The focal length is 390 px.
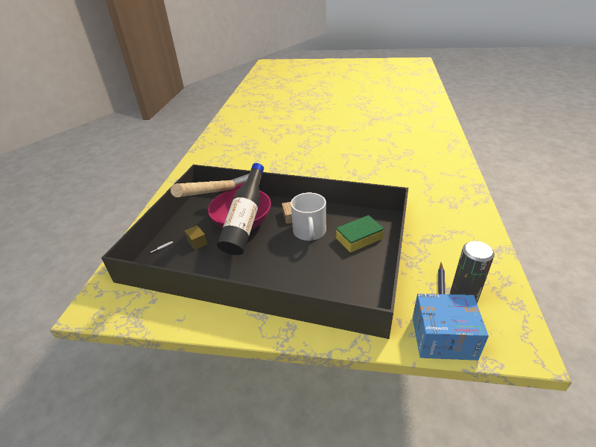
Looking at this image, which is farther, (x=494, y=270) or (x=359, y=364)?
(x=494, y=270)

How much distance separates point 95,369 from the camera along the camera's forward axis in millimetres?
1438

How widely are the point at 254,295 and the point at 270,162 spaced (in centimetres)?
60.6

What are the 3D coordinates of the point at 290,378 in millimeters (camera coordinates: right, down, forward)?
(-25, 551, 1368)

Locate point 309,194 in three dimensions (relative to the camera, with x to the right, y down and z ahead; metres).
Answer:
(0.028, -0.070, 0.942)

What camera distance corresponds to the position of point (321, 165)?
1.213m

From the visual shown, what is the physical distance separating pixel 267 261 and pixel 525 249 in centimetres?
148.5

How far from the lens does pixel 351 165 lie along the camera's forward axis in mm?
1204

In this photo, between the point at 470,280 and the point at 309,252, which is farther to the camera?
the point at 309,252

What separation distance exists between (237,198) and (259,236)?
127mm

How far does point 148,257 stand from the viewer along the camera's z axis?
0.910 meters

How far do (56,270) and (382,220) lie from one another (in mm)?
1668

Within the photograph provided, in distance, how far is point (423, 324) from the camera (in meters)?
0.647

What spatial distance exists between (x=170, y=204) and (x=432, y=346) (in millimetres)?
718

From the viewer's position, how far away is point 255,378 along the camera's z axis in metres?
1.375

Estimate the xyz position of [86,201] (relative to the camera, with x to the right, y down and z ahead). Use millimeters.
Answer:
(-1281, -133, 2341)

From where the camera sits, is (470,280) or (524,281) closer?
(470,280)

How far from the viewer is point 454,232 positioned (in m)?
0.929

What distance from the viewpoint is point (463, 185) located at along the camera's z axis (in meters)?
1.088

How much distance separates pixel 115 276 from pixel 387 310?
22.83 inches

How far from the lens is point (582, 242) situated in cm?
184.0
